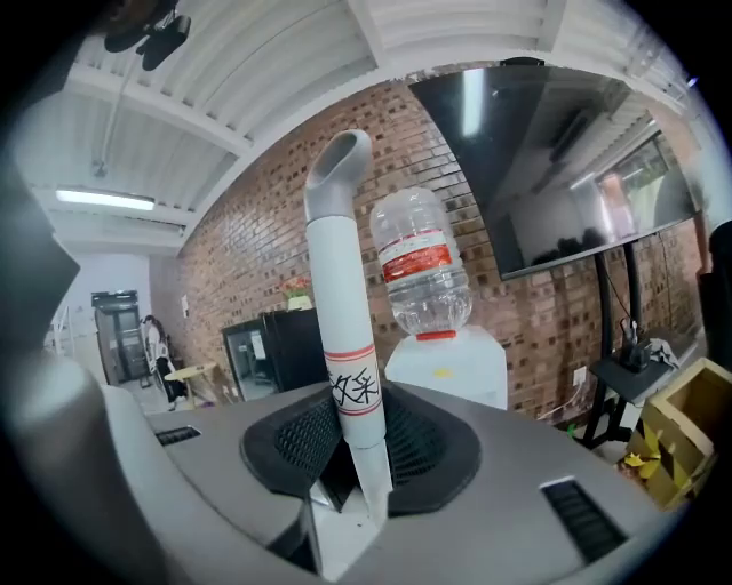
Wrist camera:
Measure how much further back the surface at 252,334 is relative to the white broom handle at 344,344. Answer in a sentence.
The surface at 252,334 is 0.528 m farther back.
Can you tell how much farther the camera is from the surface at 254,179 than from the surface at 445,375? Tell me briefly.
0.825 m, approximately.
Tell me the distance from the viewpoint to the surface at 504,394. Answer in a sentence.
I'd estimate 0.327 m.
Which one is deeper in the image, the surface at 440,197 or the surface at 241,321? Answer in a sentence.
The surface at 241,321 is further.
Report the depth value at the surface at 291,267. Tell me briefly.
1.061 m or so.
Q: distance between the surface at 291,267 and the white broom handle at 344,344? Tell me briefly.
Close to 1.109 m.
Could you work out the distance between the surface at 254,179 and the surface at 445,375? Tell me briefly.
Just about 1.861 m.
